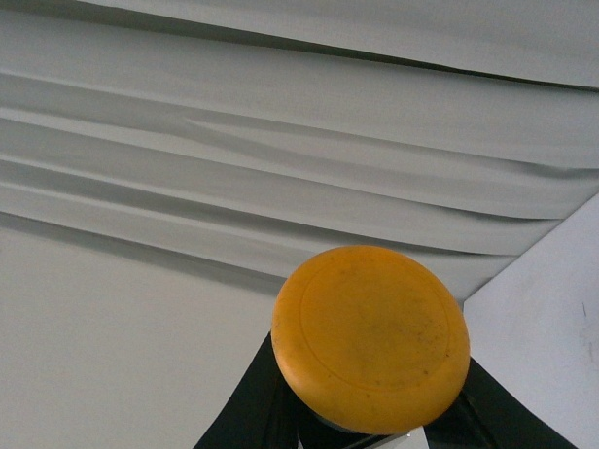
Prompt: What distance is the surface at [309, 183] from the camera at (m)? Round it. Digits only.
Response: 0.53

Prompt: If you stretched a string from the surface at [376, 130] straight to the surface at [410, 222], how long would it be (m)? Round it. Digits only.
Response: 0.21

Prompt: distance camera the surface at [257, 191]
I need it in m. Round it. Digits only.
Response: 0.56

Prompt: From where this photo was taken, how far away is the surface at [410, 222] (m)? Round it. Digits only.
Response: 0.58

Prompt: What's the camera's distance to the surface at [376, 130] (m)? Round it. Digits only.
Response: 0.41

